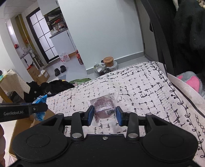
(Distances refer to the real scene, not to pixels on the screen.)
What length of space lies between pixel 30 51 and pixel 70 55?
55.30 inches

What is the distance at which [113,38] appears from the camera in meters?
1.18

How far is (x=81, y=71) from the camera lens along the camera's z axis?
1559 millimetres

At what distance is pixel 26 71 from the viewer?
4.324 feet

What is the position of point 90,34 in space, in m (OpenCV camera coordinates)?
(-0.196, -0.653, 1.109)

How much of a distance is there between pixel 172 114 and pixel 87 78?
1.24 m

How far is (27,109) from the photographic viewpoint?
0.10m

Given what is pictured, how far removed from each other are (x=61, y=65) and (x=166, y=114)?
2397mm

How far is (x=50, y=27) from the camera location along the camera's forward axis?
6.893ft

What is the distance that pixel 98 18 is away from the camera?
0.99 meters

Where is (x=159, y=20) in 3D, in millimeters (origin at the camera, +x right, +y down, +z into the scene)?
(162, -191, 202)

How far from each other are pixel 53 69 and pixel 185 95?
2.51 meters

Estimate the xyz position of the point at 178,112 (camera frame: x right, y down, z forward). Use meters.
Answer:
(0.169, 0.066, 0.168)

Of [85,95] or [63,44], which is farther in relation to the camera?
[63,44]

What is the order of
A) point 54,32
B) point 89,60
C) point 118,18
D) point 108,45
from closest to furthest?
1. point 118,18
2. point 108,45
3. point 89,60
4. point 54,32

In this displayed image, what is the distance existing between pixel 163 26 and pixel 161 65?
6.27 inches

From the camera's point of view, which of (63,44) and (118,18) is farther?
(63,44)

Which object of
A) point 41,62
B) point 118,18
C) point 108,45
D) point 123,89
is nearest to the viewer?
point 123,89

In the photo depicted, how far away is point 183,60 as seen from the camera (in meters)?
0.21

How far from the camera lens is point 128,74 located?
35.3cm

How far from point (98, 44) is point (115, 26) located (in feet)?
1.11

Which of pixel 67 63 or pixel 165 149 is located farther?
pixel 67 63

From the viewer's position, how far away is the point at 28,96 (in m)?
1.05
